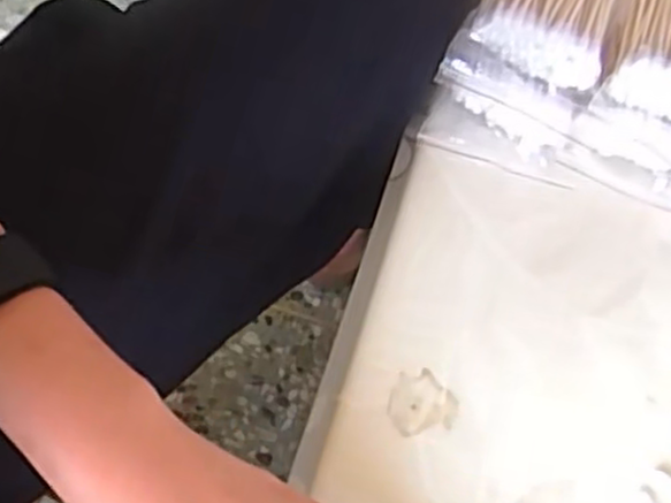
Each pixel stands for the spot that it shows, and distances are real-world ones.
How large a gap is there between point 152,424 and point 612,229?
0.255 m

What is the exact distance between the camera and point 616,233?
422 millimetres

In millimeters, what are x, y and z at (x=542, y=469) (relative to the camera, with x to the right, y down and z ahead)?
(92, 97, 375)

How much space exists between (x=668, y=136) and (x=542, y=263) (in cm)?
8.6

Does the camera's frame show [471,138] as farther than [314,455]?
Yes

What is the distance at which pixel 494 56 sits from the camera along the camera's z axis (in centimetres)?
40.3

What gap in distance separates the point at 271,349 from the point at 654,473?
0.466 meters

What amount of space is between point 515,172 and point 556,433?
125 millimetres

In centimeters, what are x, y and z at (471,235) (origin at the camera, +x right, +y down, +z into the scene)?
(6.5, -0.7, 41.0)

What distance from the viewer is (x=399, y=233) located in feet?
1.338

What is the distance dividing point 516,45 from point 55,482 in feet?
0.913

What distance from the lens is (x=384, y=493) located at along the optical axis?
0.365 metres

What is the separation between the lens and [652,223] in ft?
1.403

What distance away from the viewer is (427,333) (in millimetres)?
392

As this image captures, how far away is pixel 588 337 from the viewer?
402 millimetres

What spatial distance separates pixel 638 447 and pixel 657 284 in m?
0.082

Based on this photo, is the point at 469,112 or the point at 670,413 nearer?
the point at 670,413

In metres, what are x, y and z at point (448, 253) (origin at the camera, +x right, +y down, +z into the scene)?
(0.053, 0.002, 0.406)

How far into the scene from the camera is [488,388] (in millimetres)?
386

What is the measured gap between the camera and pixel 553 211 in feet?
1.361
